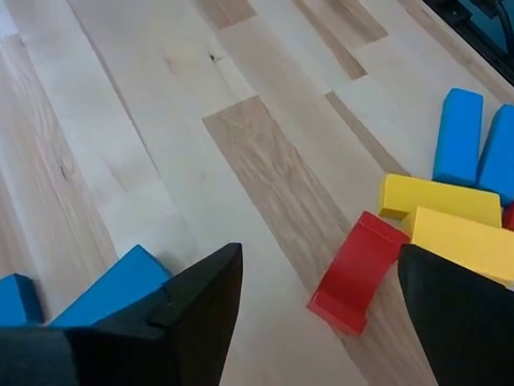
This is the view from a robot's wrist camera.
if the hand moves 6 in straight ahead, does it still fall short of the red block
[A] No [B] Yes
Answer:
A
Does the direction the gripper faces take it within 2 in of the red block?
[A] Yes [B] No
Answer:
B
